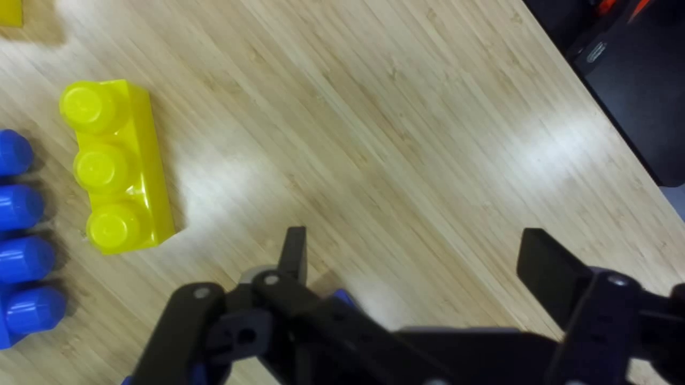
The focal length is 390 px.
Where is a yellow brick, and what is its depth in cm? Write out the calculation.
Location: (123, 170)
Edge pixels: (100, 81), (134, 251)
Size in pixels = sqrt((134 - 100)^2 + (251 - 81)^2) = 173 px
Actual size ≈ 9.2 cm
Distance = focal length * actual size / size in pixels = 390 * 9.2 / 173 = 20.7 cm
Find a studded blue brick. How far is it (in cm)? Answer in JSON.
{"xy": [24, 259], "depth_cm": 22.3}
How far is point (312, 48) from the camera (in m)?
0.267
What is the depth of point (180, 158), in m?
0.256
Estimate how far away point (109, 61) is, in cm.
24.9
